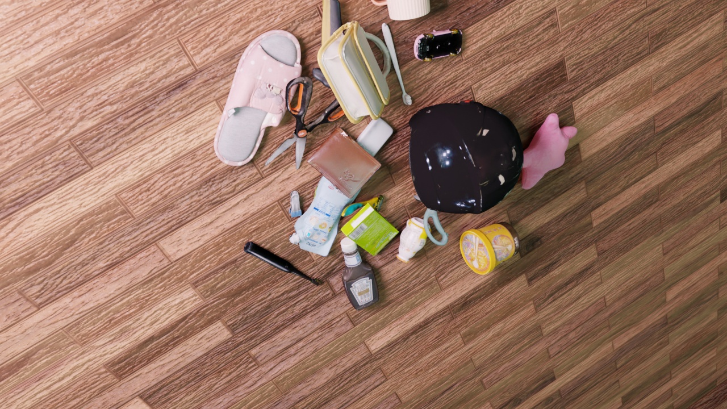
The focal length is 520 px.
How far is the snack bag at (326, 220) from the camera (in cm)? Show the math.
Opposite edges: (334, 186), (303, 250)
True size across the view ≈ 15.6 cm
Size in pixels = √((334 - 303)² + (250 - 186)²) = 71 px
Distance = focal length × true size / size in pixels = 520 × 15.6 / 71 = 114.3 cm
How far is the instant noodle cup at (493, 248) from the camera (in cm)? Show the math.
Opposite edges: (461, 254), (519, 240)
True size across the view ≈ 15.3 cm
Size in pixels = √((519 - 461)² + (254 - 240)²) = 60 px
Distance = focal length × true size / size in pixels = 520 × 15.3 / 60 = 132.6 cm
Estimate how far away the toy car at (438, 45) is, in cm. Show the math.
Opposite edges: (413, 49), (462, 38)
True size across the view ≈ 10.3 cm
Size in pixels = √((462 - 413)² + (49 - 38)²) = 50 px
Distance = focal length × true size / size in pixels = 520 × 10.3 / 50 = 107.1 cm
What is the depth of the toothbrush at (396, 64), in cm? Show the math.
Opposite edges: (383, 23), (408, 105)
True size across the view ≈ 17.6 cm
Size in pixels = √((408 - 383)² + (105 - 23)²) = 86 px
Distance = focal length × true size / size in pixels = 520 × 17.6 / 86 = 106.4 cm
